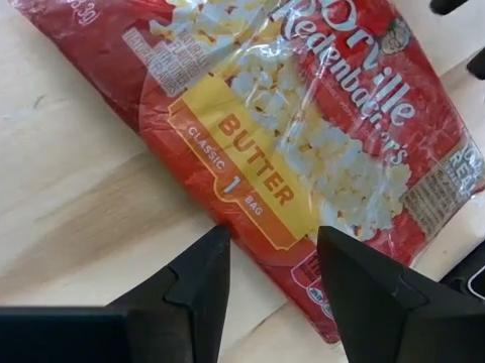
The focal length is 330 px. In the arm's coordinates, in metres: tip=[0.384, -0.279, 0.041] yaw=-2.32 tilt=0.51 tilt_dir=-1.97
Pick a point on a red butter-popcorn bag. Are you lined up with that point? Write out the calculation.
Red butter-popcorn bag: at (279, 95)
Spot straight below the gripper: (265, 237)
Error right in the picture: about 0.007 m
Error up in the picture: about 0.049 m
Picture right, in the arm's axes = (cos(yaw), sin(yaw)) = (cos(-2.32), sin(-2.32)) = (-0.681, -0.732)
Picture up, in the arm's axes = (-sin(yaw), cos(yaw)) = (0.732, -0.681)
Move = error right * picture right + error up * picture up = 0.007 * (-0.681, -0.732) + 0.049 * (0.732, -0.681) = (0.031, -0.038) m
Target = tip + move = (0.384, -0.279) + (0.031, -0.038) = (0.415, -0.317) m
Distance to move = sqrt(0.031^2 + (-0.038)^2) = 0.049 m
Lined up (within 0.02 m)? 0.049 >= 0.02, so no
